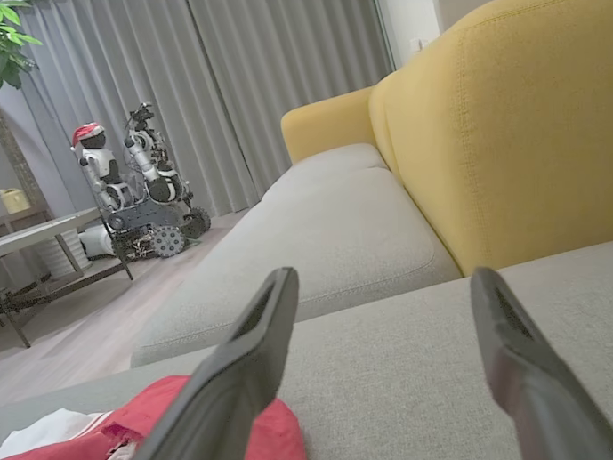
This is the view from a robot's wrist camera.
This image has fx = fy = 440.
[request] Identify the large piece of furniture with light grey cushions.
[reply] It is a sofa.
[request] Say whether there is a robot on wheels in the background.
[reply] Yes, there is
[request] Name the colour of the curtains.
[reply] Grey
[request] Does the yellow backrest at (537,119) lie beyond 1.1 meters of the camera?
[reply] no
